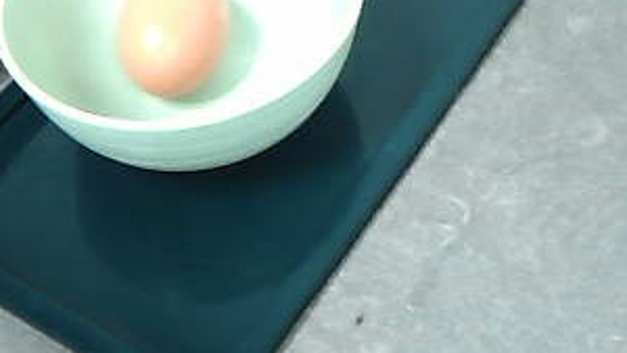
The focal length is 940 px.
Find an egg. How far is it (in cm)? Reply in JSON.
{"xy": [176, 11], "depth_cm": 36.5}
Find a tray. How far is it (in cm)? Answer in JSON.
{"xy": [176, 278], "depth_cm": 34.0}
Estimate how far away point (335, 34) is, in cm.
31.9
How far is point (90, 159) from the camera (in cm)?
37.6
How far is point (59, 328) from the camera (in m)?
0.330
